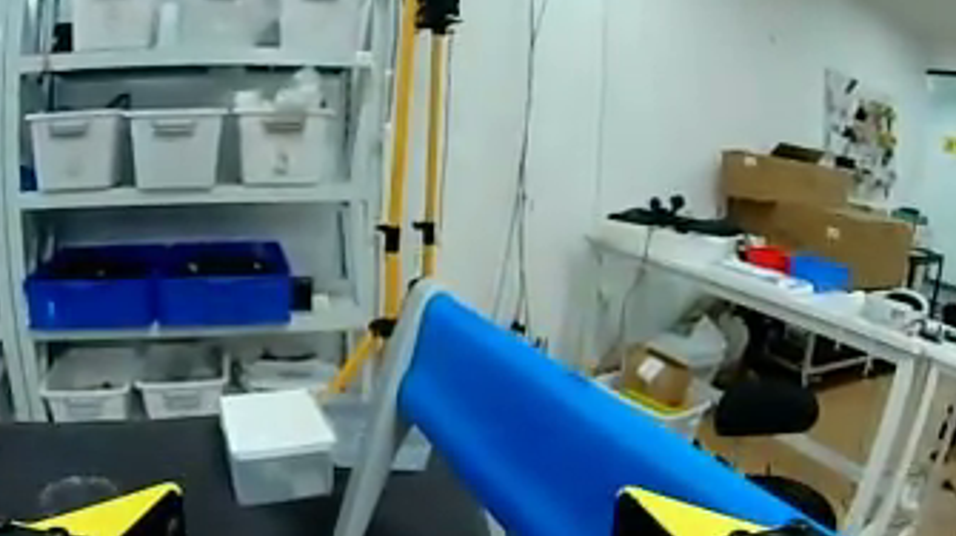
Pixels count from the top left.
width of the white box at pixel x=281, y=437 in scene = 100 mm.
